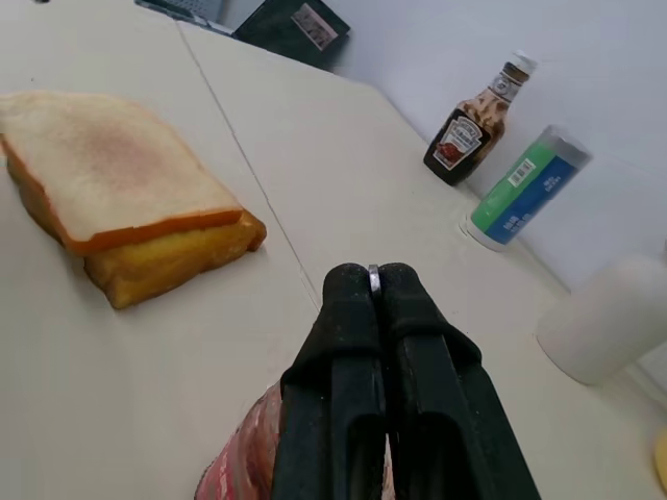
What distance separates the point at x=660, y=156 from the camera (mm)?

461 millimeters.

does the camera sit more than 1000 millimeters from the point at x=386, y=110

No.

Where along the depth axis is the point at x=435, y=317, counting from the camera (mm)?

72 millimeters.

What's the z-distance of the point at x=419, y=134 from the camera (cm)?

73.0 centimeters.

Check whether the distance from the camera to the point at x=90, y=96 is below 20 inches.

Yes.

